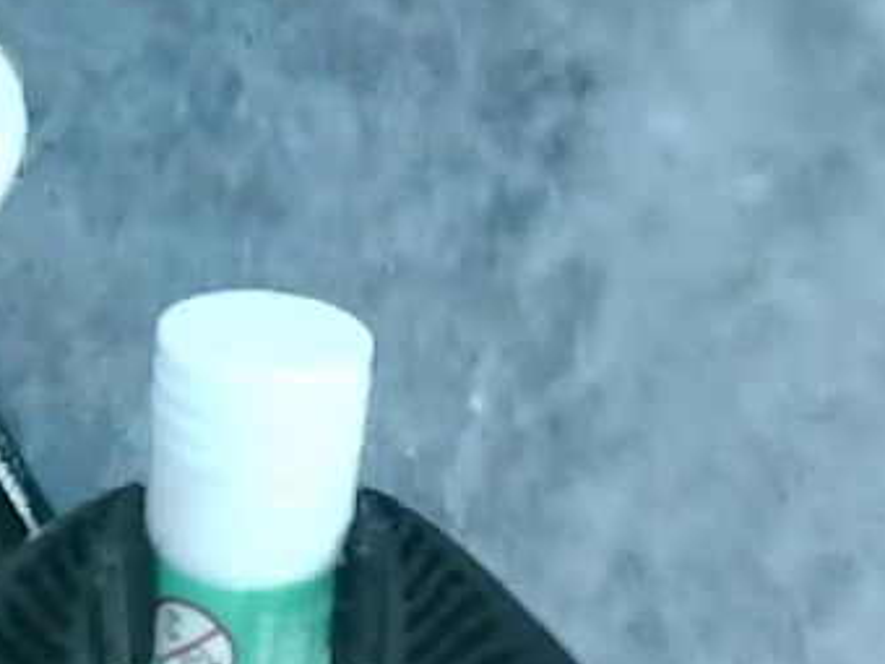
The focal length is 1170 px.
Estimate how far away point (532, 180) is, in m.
0.16
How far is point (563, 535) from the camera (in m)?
0.17
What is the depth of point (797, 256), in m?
0.16
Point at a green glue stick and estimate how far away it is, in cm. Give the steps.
Location: (258, 371)
Edge pixels: (157, 604), (329, 615)
Span in the image = sqrt((329 - 157)^2 + (615 - 604)^2) = 172 px
True span ≈ 1.7 cm
Depth = focal length * true span / span in the image = 1170 * 1.7 / 172 = 11.6 cm
